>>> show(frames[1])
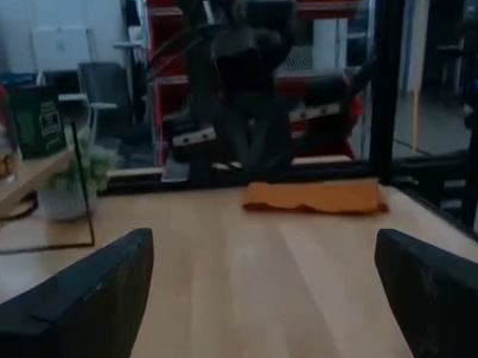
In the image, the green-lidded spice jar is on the left.
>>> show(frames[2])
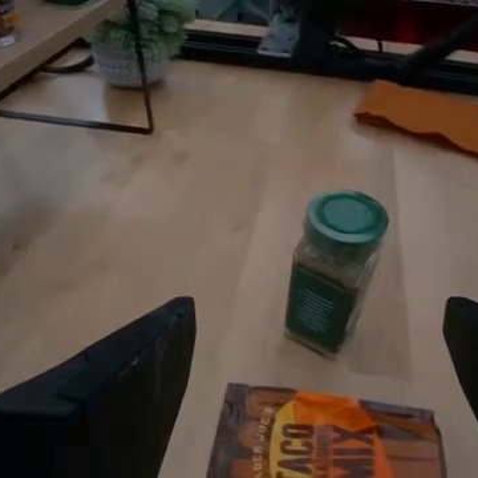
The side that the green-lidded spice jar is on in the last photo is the right.
